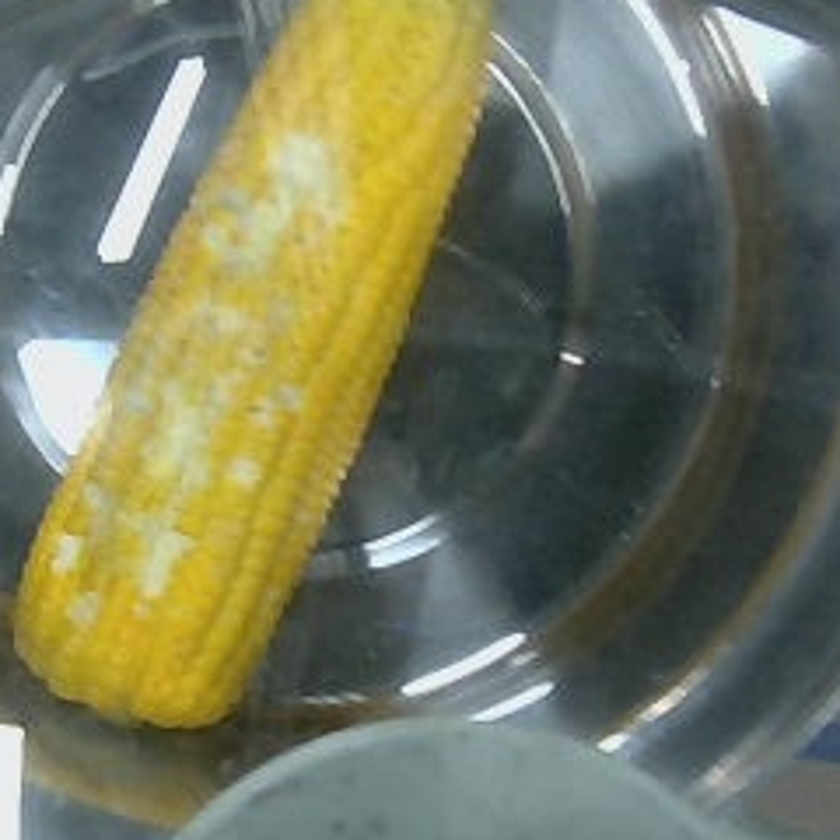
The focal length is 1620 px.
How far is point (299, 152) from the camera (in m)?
0.297
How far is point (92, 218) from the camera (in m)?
0.334
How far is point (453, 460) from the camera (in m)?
0.358
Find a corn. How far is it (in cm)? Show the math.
Pixel: (187, 516)
Edge pixels: (156, 274), (383, 376)
Size in the image = sqrt((383 - 156)**2 + (376 - 274)**2) = 249 px
Real size ~ 4.7 cm
Depth = focal length * real size / size in the image = 1620 * 4.7 / 249 = 30.6 cm
